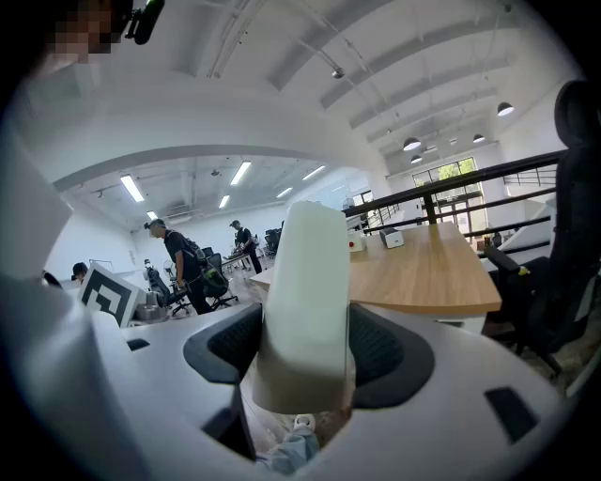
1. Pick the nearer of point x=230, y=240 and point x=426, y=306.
Point x=426, y=306
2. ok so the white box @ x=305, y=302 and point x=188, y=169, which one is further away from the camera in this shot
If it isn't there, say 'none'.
Point x=188, y=169
